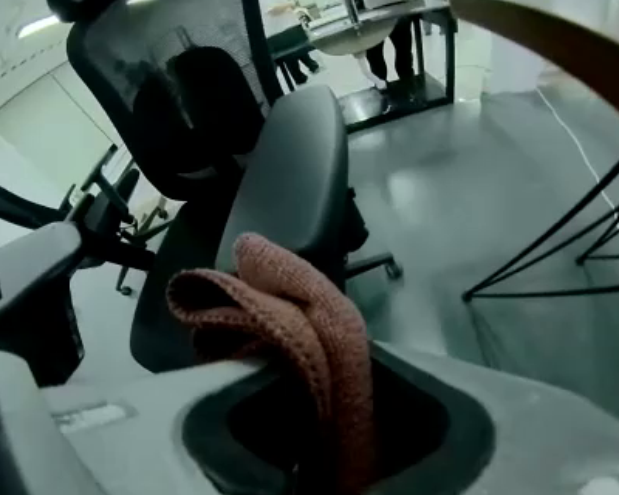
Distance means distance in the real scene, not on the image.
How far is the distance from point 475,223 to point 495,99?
0.926 meters

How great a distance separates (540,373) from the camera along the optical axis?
1.435 feet

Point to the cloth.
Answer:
[310,322]

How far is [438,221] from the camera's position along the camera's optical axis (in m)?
0.791

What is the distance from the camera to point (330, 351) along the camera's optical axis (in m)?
0.088

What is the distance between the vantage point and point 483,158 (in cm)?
82.1

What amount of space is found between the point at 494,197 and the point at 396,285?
534mm

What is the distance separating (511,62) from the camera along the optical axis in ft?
2.567

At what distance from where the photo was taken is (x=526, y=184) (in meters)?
0.685

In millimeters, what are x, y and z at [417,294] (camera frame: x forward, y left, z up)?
(709, -346, -160)

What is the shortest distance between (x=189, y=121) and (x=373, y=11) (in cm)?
115.6

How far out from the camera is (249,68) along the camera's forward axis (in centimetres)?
35.2

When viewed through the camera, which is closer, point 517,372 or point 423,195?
point 517,372

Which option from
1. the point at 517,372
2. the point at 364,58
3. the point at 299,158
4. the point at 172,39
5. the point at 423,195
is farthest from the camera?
the point at 364,58

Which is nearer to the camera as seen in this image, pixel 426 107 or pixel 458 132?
pixel 458 132

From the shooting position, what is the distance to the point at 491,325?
0.565 metres

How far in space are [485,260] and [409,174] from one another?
1.653 feet

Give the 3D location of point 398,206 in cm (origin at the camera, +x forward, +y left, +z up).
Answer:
(89.7, -36.1, 16.5)
